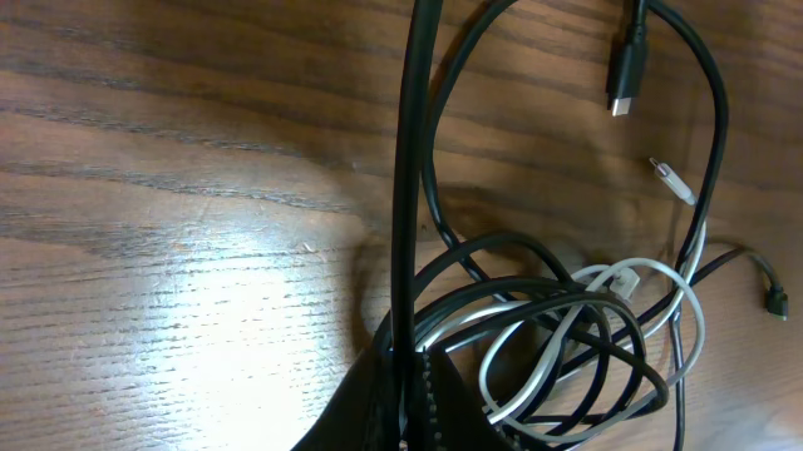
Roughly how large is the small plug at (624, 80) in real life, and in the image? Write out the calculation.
Real span ≈ 3.3 cm
Endpoints: (619, 114), (634, 25)
Span in the image = sqrt((634 - 619)^2 + (114 - 25)^2) = 90 px
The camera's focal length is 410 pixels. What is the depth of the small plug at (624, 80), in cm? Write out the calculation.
Distance = focal length * real span / span in the image = 410 * 3.3 / 90 = 15.0 cm
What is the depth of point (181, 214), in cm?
11.9
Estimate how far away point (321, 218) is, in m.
0.136
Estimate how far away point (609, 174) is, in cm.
17.7
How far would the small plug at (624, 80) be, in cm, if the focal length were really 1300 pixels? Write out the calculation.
Distance = focal length * real span / span in the image = 1300 * 3.3 / 90 = 47.7 cm
